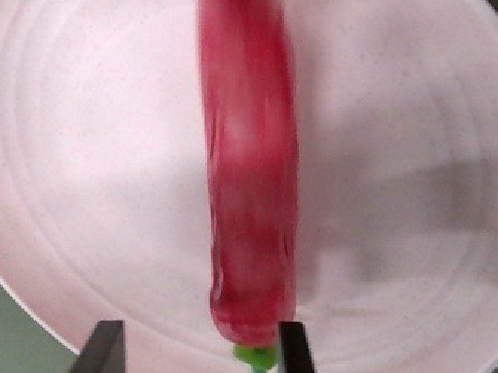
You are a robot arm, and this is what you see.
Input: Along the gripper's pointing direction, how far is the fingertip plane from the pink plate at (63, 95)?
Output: 0.034 metres
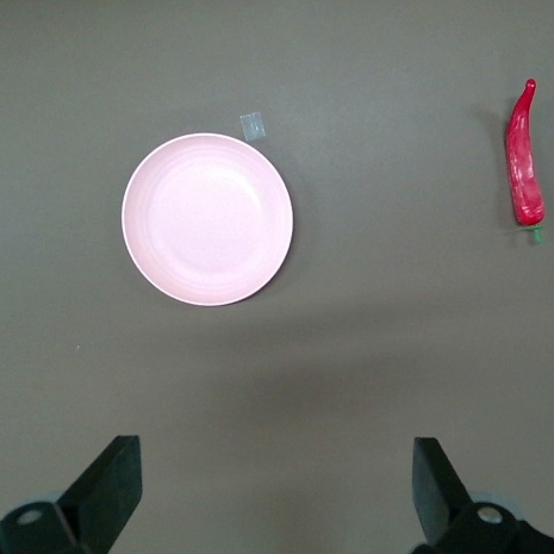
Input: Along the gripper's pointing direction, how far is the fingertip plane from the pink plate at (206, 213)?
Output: 0.390 metres
